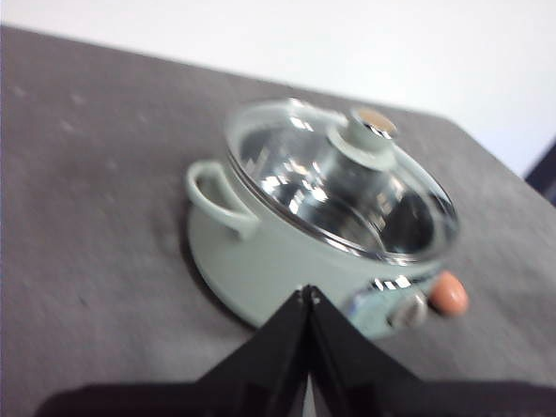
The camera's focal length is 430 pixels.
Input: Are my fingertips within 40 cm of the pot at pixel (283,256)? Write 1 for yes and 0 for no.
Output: 1
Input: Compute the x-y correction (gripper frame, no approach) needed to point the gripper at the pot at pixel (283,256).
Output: 1.8 cm to the left, 6.9 cm down
